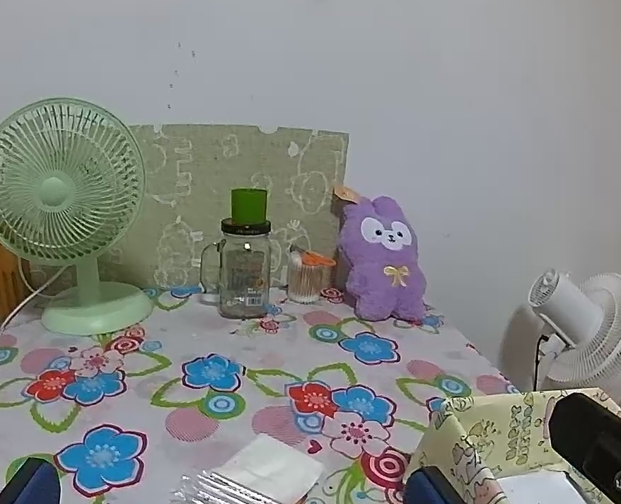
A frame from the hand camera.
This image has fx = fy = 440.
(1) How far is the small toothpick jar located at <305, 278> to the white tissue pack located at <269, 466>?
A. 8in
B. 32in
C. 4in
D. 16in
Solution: D. 16in
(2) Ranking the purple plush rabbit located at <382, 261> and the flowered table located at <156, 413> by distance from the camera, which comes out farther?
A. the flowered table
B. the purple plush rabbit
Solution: B. the purple plush rabbit
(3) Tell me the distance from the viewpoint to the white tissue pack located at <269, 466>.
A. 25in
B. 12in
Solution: B. 12in
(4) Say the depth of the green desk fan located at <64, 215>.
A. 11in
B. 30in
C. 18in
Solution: C. 18in
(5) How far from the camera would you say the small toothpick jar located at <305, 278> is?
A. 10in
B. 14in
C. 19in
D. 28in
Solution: D. 28in
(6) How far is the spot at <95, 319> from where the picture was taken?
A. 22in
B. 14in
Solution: A. 22in
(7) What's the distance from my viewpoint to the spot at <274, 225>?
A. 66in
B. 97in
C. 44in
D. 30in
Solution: D. 30in
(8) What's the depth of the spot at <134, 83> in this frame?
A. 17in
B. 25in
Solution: B. 25in
